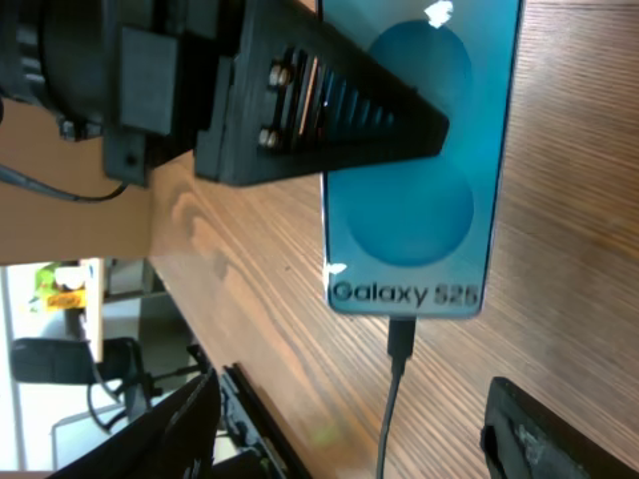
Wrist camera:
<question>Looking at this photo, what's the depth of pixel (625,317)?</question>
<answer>About 199 millimeters from the camera.</answer>
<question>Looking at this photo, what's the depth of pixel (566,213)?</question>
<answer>About 218 millimeters from the camera.</answer>
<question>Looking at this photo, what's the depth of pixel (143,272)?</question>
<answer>About 2546 millimeters from the camera.</answer>
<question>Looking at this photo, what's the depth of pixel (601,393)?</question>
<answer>About 210 millimeters from the camera.</answer>
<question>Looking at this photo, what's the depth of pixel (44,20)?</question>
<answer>About 136 millimeters from the camera.</answer>
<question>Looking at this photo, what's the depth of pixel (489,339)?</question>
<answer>About 262 millimeters from the camera.</answer>
